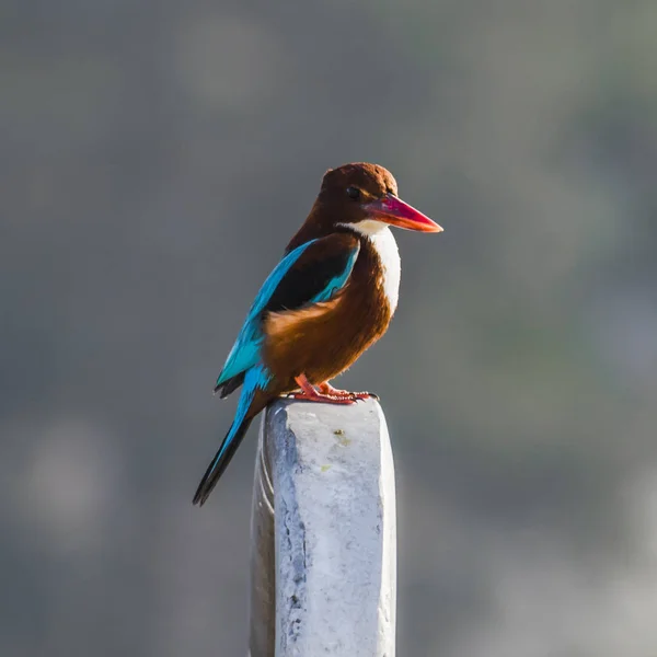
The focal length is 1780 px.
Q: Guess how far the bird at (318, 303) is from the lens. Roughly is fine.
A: Roughly 119 cm.
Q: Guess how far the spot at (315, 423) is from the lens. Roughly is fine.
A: Roughly 93 cm.
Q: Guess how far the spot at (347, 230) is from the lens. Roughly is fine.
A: Roughly 121 cm.
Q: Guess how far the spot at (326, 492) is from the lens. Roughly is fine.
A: Roughly 88 cm.
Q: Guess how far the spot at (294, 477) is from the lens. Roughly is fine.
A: Roughly 89 cm.
